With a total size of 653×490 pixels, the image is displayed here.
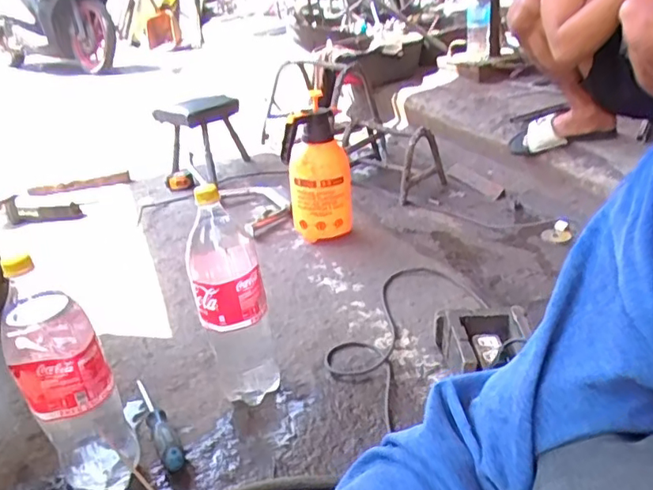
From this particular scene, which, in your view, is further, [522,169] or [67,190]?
[67,190]

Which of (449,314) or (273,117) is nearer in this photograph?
(449,314)

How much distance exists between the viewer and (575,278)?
0.28 meters

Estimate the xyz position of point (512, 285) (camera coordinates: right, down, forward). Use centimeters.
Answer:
(38.0, 8.3, 115.8)

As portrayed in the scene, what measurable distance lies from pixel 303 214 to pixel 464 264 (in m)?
0.38

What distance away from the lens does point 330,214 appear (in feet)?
4.17

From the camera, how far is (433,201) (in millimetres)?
1596

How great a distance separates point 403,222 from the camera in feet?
4.96

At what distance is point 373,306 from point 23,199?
3.568ft

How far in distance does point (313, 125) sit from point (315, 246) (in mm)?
269

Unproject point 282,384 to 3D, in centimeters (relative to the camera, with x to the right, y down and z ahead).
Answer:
(-6.8, 21.8, 88.6)

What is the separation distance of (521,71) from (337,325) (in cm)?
158.4

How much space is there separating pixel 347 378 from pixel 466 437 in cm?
58.3

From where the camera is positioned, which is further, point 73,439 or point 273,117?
point 273,117

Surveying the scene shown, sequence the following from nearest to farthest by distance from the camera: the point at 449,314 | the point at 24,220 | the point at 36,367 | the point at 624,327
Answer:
the point at 624,327
the point at 36,367
the point at 449,314
the point at 24,220

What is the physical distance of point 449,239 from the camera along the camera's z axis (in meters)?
1.40

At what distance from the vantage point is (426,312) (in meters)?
1.02

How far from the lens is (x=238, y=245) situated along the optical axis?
2.474 ft

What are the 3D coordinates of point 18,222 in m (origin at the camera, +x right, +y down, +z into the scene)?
(-0.845, -0.062, 1.559)

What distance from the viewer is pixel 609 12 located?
1136 millimetres

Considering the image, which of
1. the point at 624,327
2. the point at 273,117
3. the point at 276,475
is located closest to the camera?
the point at 624,327

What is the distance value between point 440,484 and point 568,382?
8.1 cm

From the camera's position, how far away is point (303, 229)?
1.29 meters
